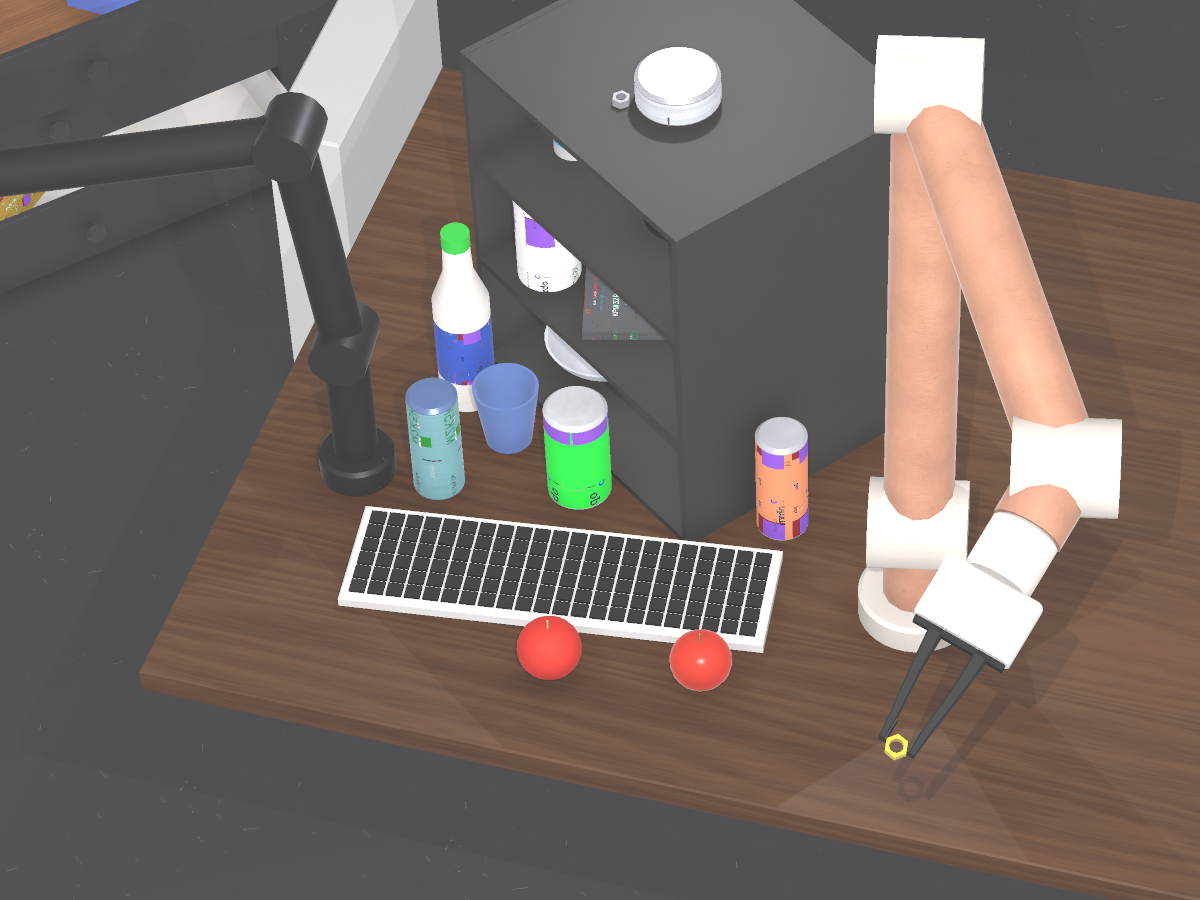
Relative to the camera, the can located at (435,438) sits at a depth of 4.59m.
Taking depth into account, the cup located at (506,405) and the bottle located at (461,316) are 0.12m apart.
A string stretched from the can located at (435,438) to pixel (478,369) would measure 0.14m.
